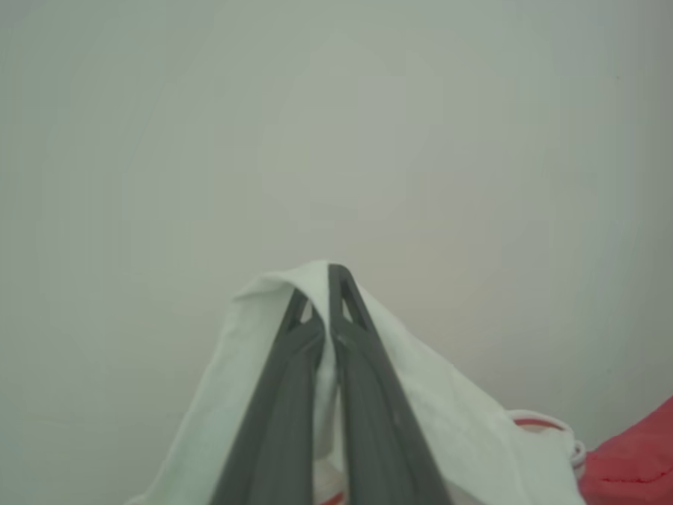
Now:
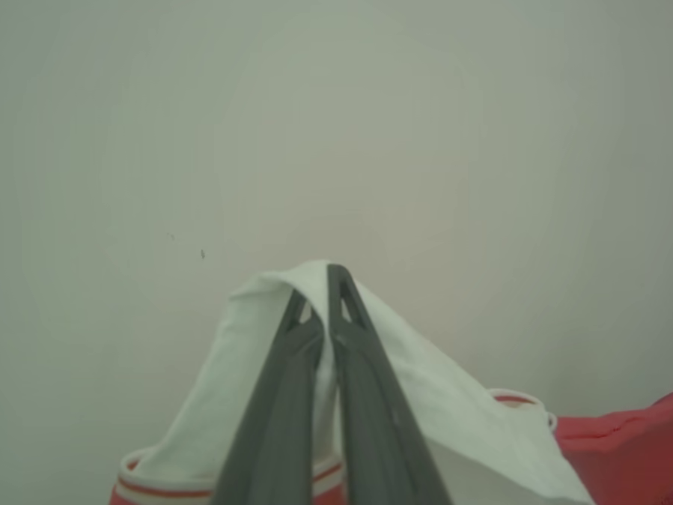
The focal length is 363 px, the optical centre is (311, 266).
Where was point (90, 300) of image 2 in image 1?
[87, 470]
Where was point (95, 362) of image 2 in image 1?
out of view
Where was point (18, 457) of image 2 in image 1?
out of view
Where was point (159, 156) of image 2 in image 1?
[148, 315]
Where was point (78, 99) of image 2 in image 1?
[57, 270]
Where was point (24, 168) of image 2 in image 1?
[6, 351]
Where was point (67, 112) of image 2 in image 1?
[46, 285]
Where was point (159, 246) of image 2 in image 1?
[154, 405]
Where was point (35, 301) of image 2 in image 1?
[30, 481]
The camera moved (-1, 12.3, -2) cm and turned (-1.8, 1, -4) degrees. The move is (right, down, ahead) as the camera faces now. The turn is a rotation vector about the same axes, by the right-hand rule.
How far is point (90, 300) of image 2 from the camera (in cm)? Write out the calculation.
In image 1: (87, 470)
Lens distortion: too large to triangulate
Depth by eye ≈ 32.6 cm
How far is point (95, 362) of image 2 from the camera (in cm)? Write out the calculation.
In image 1: out of view, so can't triangulate
Depth by eye ≈ 33.6 cm
